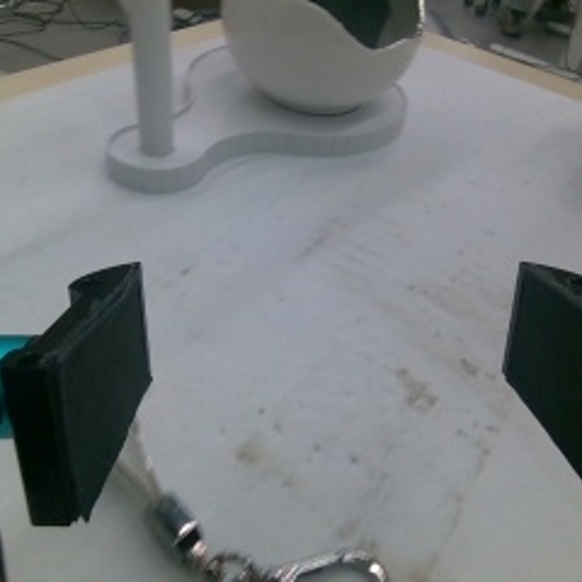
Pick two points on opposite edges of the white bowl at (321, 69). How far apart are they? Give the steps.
Physical size ≈ 11.3 cm
Opposite edges: (234, 56), (411, 56)
Apparent size = 411 − 234 = 177 px
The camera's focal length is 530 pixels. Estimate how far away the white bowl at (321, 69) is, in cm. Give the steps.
Depth = focal length × physical size ÷ apparent size = 530 × 11.3 ÷ 177 = 33.8 cm
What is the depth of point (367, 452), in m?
0.197
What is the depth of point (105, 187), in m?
0.297
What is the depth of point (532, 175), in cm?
37.0
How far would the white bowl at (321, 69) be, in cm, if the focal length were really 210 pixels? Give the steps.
Depth = focal length × physical size ÷ apparent size = 210 × 11.3 ÷ 177 = 13.4 cm
